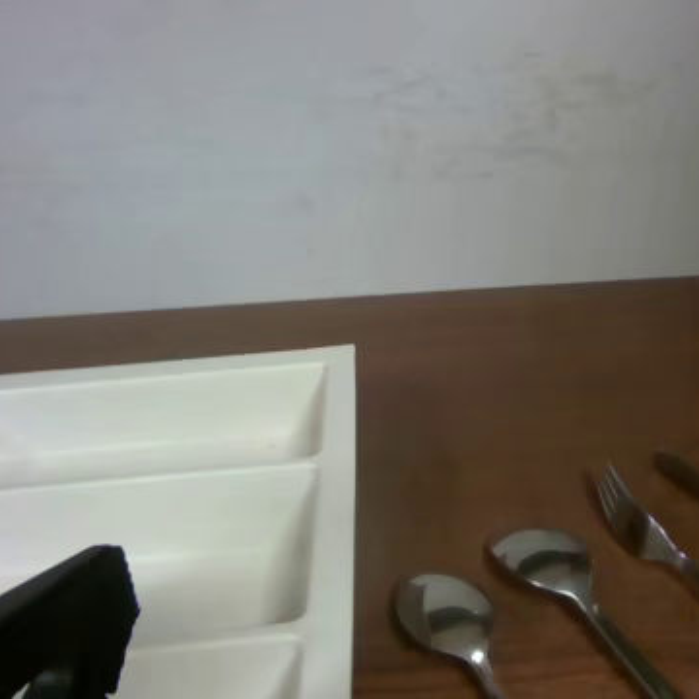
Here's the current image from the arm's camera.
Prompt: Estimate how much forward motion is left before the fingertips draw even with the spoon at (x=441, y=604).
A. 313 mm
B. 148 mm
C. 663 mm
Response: B. 148 mm

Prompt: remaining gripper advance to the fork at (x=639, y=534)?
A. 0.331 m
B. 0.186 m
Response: B. 0.186 m

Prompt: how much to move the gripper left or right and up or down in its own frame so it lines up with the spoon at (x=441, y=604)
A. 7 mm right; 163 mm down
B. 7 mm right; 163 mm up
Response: A. 7 mm right; 163 mm down

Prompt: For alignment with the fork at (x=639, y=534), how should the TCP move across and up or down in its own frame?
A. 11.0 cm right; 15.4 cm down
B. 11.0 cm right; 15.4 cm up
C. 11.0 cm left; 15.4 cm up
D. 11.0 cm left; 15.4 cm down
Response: A. 11.0 cm right; 15.4 cm down

